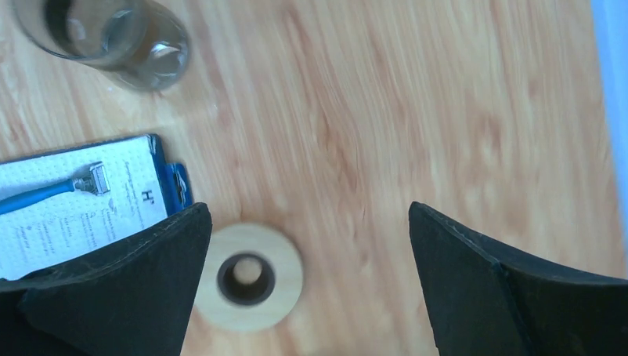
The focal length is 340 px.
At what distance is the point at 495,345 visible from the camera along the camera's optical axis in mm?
81

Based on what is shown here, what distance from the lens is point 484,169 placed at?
0.400m

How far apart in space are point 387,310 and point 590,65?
0.383 metres

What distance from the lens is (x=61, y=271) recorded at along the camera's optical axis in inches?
2.96

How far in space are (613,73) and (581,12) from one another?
8.4 cm

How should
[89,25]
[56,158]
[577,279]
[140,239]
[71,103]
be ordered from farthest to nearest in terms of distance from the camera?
1. [71,103]
2. [56,158]
3. [89,25]
4. [140,239]
5. [577,279]

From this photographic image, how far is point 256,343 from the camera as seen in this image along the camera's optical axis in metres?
0.394

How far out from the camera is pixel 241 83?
0.351 meters

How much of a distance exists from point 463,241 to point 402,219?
30.5cm

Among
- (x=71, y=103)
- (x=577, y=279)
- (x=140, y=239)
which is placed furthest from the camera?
(x=71, y=103)

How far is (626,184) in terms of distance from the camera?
42.8 cm

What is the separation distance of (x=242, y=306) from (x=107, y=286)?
305 mm

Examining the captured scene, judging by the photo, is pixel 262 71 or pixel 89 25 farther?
pixel 262 71

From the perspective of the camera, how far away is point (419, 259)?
0.444ft

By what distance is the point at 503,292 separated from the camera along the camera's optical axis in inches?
3.03

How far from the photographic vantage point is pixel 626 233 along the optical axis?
1.444 ft

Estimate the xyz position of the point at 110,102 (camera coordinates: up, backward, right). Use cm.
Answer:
(7.7, -33.7, -20.7)

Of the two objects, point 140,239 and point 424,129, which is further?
point 424,129

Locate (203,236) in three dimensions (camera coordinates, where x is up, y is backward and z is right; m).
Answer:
(-0.025, -0.141, -0.046)

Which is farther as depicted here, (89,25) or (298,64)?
(298,64)

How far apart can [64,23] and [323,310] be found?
35.9cm

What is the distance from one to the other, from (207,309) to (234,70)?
252mm

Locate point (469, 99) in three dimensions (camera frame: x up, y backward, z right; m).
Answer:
(0.091, -0.386, 0.179)
